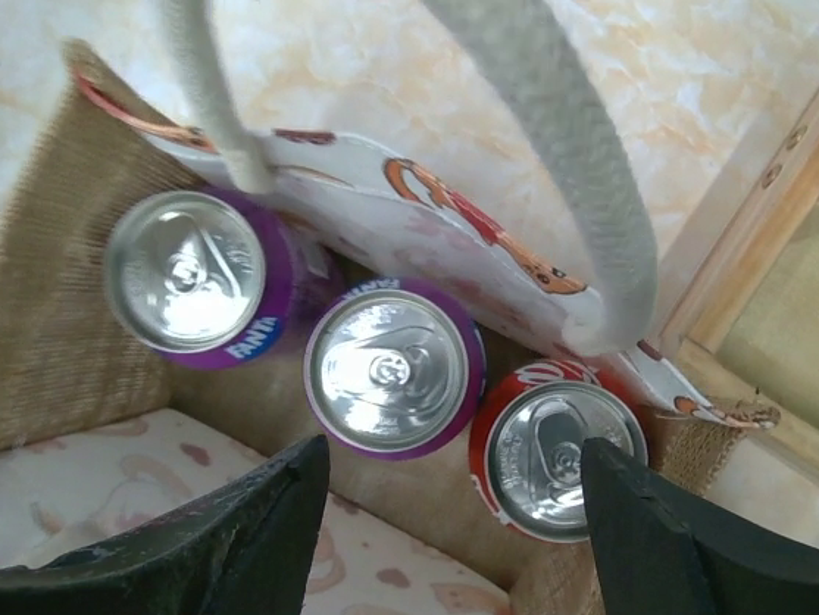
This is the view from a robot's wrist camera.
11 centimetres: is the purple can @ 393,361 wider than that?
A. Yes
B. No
B.
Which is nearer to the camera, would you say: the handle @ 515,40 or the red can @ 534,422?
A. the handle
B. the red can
A.
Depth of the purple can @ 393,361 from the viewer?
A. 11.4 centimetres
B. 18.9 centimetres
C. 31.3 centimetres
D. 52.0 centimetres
B.
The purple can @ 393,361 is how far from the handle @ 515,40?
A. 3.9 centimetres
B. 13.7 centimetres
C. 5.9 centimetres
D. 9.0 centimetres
B.
